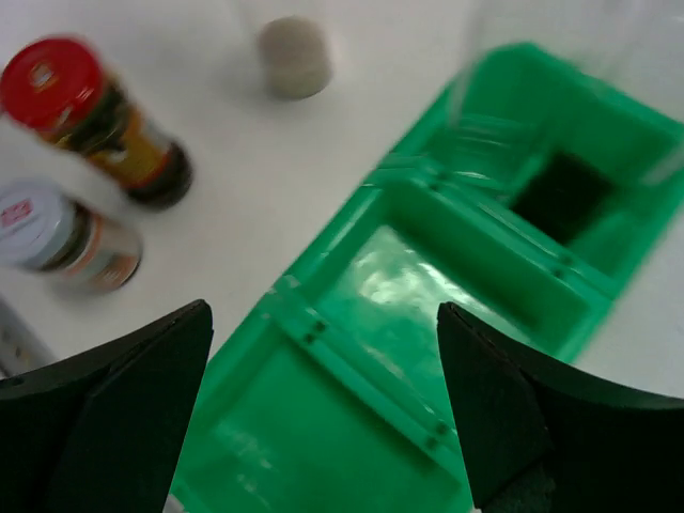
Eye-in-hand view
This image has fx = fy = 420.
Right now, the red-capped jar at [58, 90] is 220 mm from the gripper tips.
